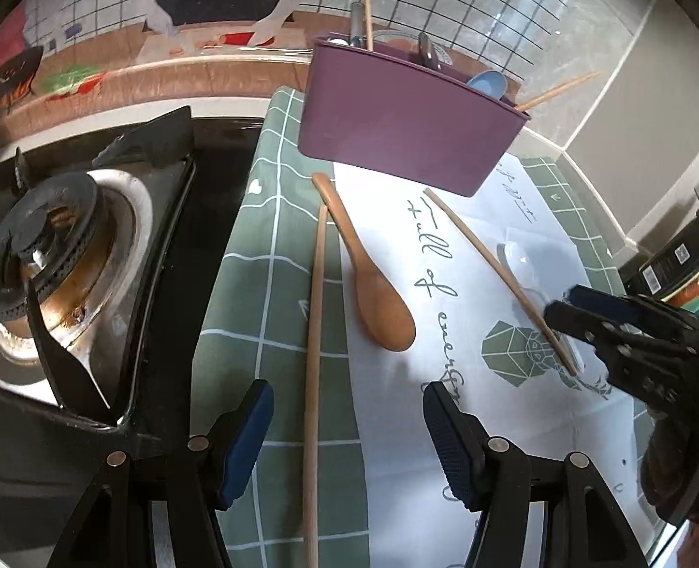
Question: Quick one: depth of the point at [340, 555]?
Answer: 9 cm

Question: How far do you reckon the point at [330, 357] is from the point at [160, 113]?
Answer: 33 cm

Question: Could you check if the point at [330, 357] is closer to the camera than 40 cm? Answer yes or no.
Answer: Yes

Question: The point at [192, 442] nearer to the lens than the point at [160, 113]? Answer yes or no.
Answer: Yes

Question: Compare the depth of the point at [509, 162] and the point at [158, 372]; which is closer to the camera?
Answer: The point at [158, 372]

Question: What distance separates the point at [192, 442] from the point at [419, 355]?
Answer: 13 cm

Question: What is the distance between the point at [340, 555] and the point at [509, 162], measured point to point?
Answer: 47 cm

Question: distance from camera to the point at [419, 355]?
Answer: 17 cm

